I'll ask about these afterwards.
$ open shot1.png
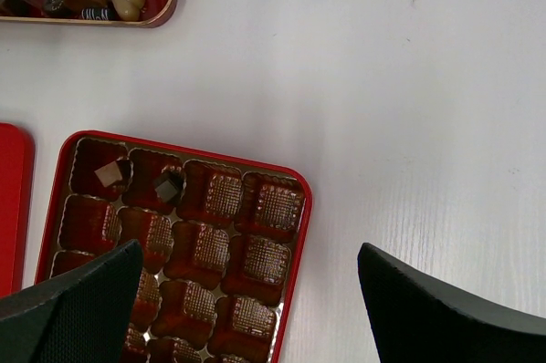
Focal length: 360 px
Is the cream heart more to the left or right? left
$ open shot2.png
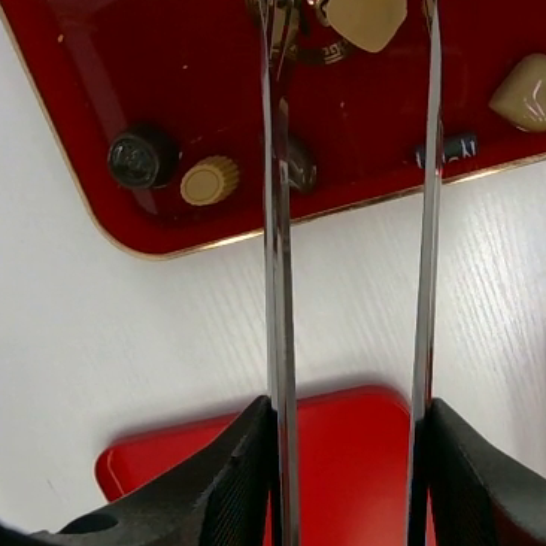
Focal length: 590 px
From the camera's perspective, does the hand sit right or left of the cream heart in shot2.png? left
